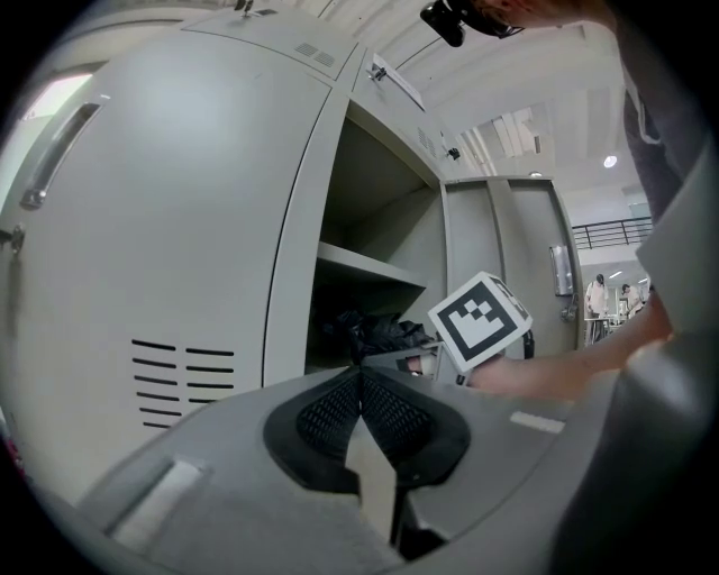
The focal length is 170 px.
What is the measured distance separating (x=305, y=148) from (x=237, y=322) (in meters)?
0.155

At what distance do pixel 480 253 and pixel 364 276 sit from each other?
22.0 cm

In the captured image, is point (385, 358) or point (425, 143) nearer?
point (385, 358)

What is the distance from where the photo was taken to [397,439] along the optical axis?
70mm

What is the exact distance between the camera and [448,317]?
14.3 cm

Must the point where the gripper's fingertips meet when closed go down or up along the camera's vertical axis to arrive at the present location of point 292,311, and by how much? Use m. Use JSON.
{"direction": "up", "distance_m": 0.035}

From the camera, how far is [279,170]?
0.363ft

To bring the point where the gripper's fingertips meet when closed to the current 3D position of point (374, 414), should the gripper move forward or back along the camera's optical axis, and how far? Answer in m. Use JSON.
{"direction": "back", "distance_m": 0.021}

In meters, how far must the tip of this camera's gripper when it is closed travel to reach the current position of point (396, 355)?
0.084

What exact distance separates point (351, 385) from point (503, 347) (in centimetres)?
12.0

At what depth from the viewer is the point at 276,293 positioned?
0.355 ft

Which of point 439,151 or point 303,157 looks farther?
point 439,151

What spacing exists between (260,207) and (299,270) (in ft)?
0.175

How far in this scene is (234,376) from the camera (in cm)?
8.5

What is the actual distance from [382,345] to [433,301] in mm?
164

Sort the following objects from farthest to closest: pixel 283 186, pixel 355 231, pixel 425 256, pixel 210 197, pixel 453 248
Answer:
pixel 355 231, pixel 425 256, pixel 453 248, pixel 283 186, pixel 210 197

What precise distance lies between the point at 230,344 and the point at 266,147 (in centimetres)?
14.8

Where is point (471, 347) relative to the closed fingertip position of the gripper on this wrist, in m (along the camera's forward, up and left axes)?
(0.013, 0.001, -0.086)

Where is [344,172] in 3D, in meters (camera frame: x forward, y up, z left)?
(0.332, 0.250, 0.034)

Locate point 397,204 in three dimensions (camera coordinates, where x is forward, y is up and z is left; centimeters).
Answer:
(43.7, 22.3, -10.3)

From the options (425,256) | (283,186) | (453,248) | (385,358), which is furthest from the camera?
(425,256)

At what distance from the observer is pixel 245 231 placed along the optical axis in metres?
0.097

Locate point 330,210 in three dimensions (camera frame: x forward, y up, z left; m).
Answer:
(0.516, 0.243, 0.093)

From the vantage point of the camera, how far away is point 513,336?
0.103 metres

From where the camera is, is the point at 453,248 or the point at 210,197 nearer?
the point at 210,197

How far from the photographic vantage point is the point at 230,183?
0.089 m

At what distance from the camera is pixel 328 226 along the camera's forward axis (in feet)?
1.958
